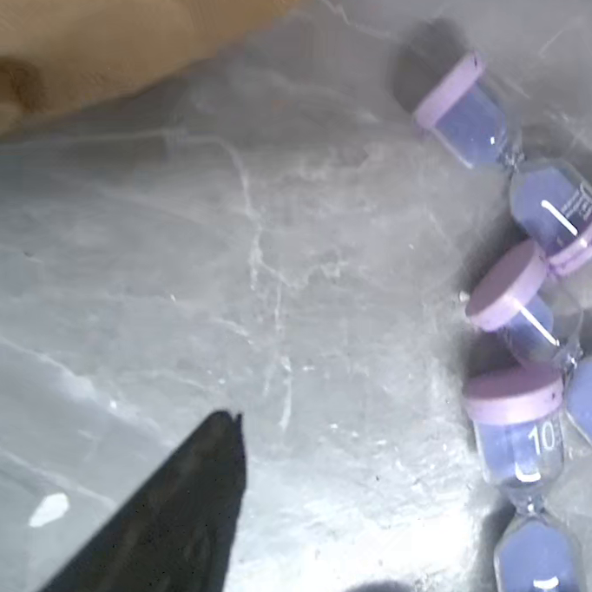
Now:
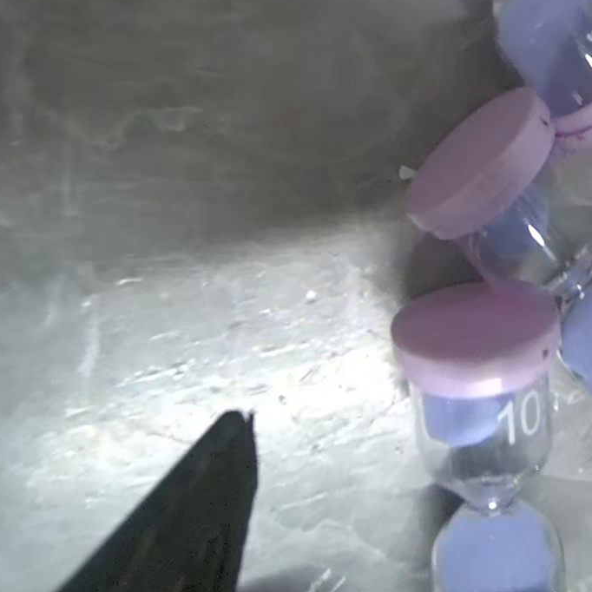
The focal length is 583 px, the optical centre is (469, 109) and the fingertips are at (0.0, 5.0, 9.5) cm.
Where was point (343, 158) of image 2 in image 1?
[427, 288]
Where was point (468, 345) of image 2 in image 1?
[506, 390]
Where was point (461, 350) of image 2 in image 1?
[502, 393]
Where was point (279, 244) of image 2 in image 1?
[391, 343]
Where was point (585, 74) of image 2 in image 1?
[563, 229]
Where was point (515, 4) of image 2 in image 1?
[521, 191]
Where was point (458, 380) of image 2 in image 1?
[502, 411]
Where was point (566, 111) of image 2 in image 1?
[554, 252]
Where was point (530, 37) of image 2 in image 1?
[531, 209]
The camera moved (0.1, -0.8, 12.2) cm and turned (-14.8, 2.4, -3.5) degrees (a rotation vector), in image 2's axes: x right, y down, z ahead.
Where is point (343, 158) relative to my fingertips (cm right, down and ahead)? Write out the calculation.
Match in image 1: (427, 288)
Lens distortion: small
Corrected for the turn = (427, 288) rotated by (14.8, -2.4, 3.5) degrees = (399, 129)
Parallax in x = 399 - 343 = 56 px
Pixels from centre = 399 - 469 = -70 px
Depth = (focal length · move right - pixels from centre · move ahead) / parallax = (583 · 0.1 - (-70) · 12.2) / 56 = (58.3 - (-854)) / 56 = 912.3 / 56 = 16.3 cm
Right of the camera = (x - centre x) · depth / focal length = (343 - 469) · 16.3 / 583 = -3.5 cm
Down from the camera = (y - centre y) · depth / focal length = (158 - 109) · 16.3 / 583 = 1.4 cm
From the fingertips = (right, down, depth) - fingertips = (-3.5, 1.4, 16.3) - (0.0, 5.0, 9.5) = (-3.5, -3.6, 6.8) cm
Between the fingers? no
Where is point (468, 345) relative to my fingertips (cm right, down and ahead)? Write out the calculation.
Match in image 1: (506, 390)
Lens distortion: small, but non-square pixels can throw off triangulation
Estimated depth ≈ 13.9 cm
Right of the camera ≈ 0.0 cm
Down from the camera ≈ 5.3 cm
From the fingertips = (right, down, depth) - fingertips = (0.0, 5.3, 13.9) - (0.0, 5.0, 9.5) = (0.0, 0.3, 4.4) cm
Between the fingers? no
